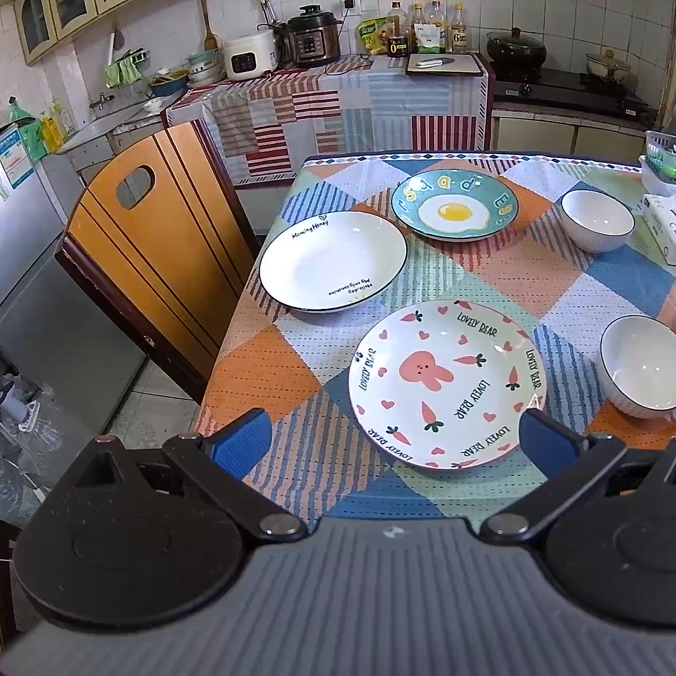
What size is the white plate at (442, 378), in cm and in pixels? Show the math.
True span ≈ 19.9 cm
Opposite edges: (349, 384), (545, 384)
Span in the image = 545 - 349 = 196 px
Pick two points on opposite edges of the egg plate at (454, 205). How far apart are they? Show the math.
True span ≈ 19.9 cm
Opposite edges: (391, 203), (517, 207)
Span in the image = √((517 - 391)² + (207 - 203)²) = 126 px
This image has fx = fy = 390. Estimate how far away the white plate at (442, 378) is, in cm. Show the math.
Depth = focal length · true span / span in the image = 390 · 19.9 / 196 = 39.6 cm
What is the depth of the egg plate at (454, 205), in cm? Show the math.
Depth = focal length · true span / span in the image = 390 · 19.9 / 126 = 61.6 cm
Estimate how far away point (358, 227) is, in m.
0.568
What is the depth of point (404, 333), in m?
0.440
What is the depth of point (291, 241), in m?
0.558
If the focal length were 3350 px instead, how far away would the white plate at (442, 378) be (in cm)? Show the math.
Depth = focal length · true span / span in the image = 3350 · 19.9 / 196 = 340.1 cm
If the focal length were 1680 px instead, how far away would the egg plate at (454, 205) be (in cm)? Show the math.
Depth = focal length · true span / span in the image = 1680 · 19.9 / 126 = 265.3 cm
